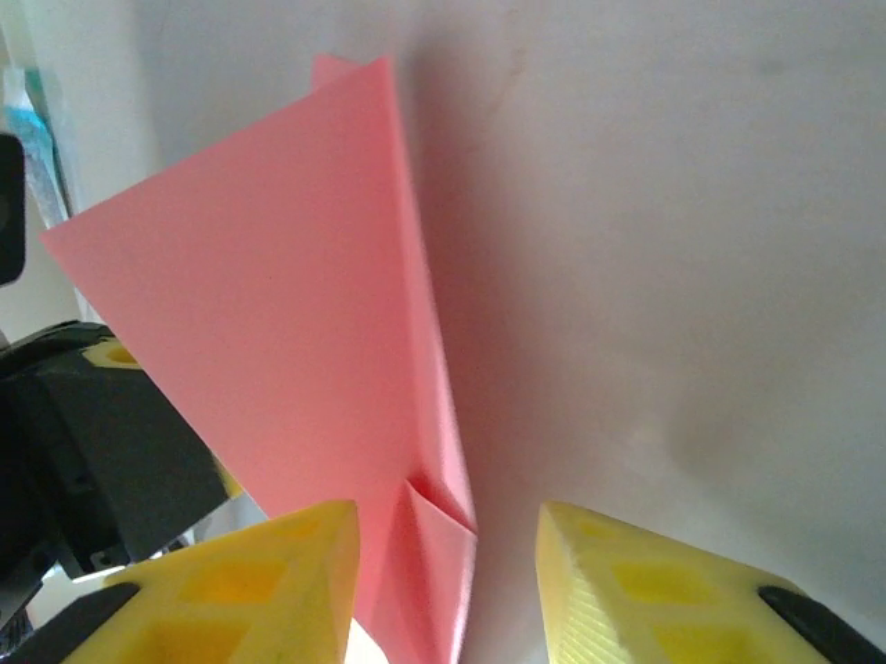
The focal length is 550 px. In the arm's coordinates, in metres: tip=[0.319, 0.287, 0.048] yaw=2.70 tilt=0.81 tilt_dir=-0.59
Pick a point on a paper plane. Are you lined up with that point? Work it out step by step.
Paper plane: pixel (277, 318)
Where the gripper would land if lowered straight down: (565, 449)
Gap right in the picture ≈ -0.055 m
Gap up in the picture ≈ 0.024 m
Picture right, in the arm's axes = (cos(yaw), sin(yaw)) = (cos(2.70), sin(2.70)) = (-0.904, 0.427)
Picture up, in the arm's axes = (-sin(yaw), cos(yaw)) = (-0.427, -0.904)
Move = gap right × picture right + gap up × picture up = -0.055 × (-0.904, 0.427) + 0.024 × (-0.427, -0.904) = (0.039, -0.045) m
Target = tip + move = (0.319, 0.287) + (0.039, -0.045) = (0.358, 0.242) m
Distance to move = √(0.039² + (-0.045)²) = 0.060 m
Lined up (within 0.02 m)? 0.060 ≥ 0.02, so no
